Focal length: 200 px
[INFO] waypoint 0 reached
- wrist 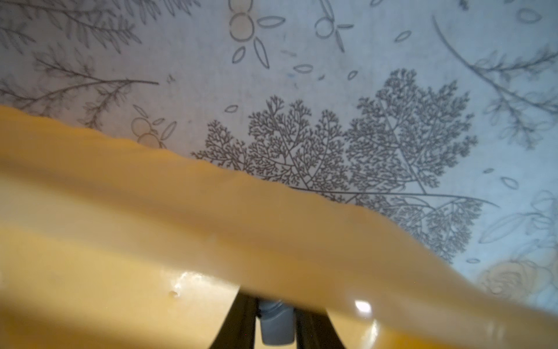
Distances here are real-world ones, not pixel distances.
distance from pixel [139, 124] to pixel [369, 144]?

around 101 millimetres

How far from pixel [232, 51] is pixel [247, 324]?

around 93 millimetres

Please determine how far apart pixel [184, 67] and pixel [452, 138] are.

around 114 millimetres

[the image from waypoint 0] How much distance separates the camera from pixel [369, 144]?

around 83 millimetres

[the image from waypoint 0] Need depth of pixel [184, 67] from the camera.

around 80 millimetres

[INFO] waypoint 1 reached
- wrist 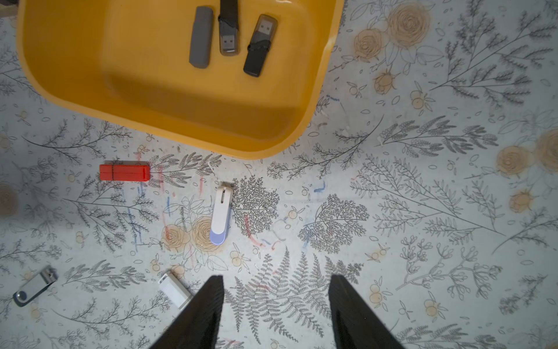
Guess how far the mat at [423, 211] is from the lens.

around 201 millimetres

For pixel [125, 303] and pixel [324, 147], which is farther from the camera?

pixel [125, 303]

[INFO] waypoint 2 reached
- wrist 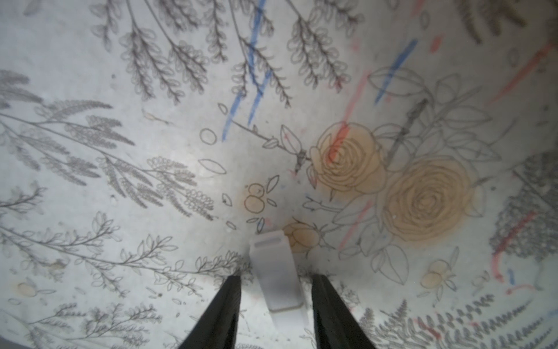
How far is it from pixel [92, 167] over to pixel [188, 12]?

around 69 millimetres

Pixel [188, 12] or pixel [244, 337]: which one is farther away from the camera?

pixel [244, 337]

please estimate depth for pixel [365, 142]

around 77 millimetres

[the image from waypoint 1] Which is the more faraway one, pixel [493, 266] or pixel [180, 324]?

pixel [493, 266]

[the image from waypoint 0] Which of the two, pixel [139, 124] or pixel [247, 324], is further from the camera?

pixel [139, 124]

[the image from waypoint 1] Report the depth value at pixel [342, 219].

around 209 millimetres

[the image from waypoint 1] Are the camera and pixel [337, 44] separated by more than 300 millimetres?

no

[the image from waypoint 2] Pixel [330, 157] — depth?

around 79 millimetres

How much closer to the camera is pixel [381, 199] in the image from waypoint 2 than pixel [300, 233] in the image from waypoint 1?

128 millimetres

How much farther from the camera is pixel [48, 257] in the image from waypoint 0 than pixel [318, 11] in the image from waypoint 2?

38 millimetres

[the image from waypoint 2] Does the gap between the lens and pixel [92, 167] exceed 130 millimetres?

no

